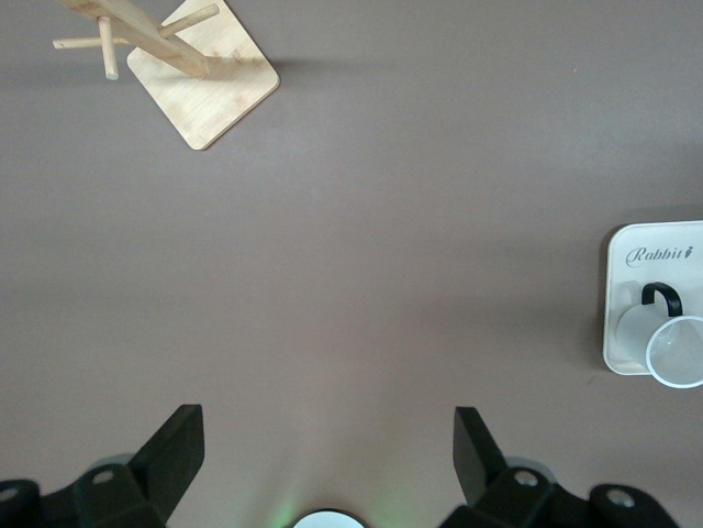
In camera coordinates, the cup at pixel x=672, y=350 has a depth of 58.0 cm.
By my estimate, point x=24, y=385 is 70.1 cm from the camera.
When point x=547, y=441 and point x=497, y=503 are compared by camera distance, the farther is point x=547, y=441.
From where the picture was taken, point x=623, y=198 is about 58.1 cm away.
The photo places point x=622, y=157 at a depth of 57.1 cm.
From the viewpoint of this photo, point x=645, y=333 is 54.2 cm away.
Along the camera's viewing axis, point x=294, y=359 is 65.8 cm out.
Going straight from the cup at pixel x=672, y=350 to point x=497, y=503 covers 63.4 cm.
